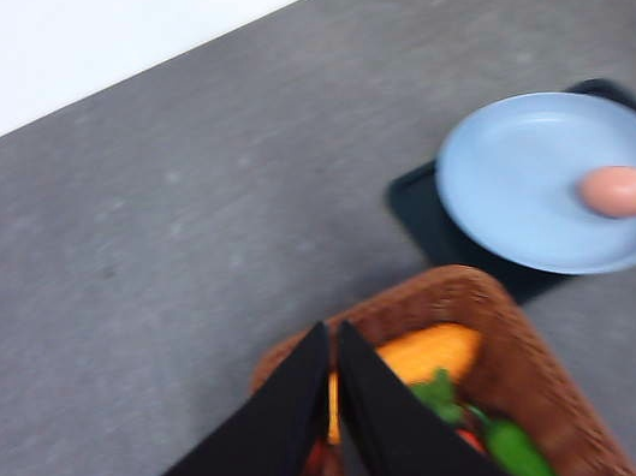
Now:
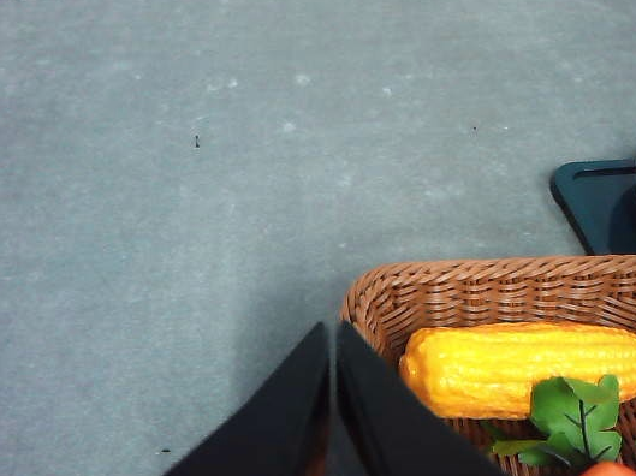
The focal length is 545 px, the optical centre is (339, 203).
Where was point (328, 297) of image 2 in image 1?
[253, 368]
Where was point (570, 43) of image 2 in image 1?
[375, 56]
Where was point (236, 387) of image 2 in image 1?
hidden
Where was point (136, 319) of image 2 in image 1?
[119, 443]
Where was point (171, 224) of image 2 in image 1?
[115, 355]
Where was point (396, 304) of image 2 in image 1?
hidden
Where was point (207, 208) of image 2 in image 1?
[138, 330]
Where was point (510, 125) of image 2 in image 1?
[346, 158]
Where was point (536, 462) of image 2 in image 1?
hidden
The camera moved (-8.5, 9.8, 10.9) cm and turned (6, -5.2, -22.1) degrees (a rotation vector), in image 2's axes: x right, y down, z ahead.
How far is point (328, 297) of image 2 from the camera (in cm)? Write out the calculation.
Same point in image 1: (253, 368)
Lens distortion: small
With the camera's turn undone = (253, 368) rotated by (-6, 5.2, 22.1) degrees = (232, 391)
Disparity in x = 232 - 328 = -96 px
Pixels from centre = 232 - 339 = -107 px
Depth = (focal length × move right - pixels from centre × move ahead) / disparity = (545 × (-8.5) - (-107) × 10.9) / (-96) = (-4632.5 - (-1166.3)) / (-96) = -3466.2 / (-96) = 36.1 cm
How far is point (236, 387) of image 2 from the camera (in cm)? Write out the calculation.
Same point in image 1: hidden, so can't triangulate
Estimated depth ≈ 31.8 cm
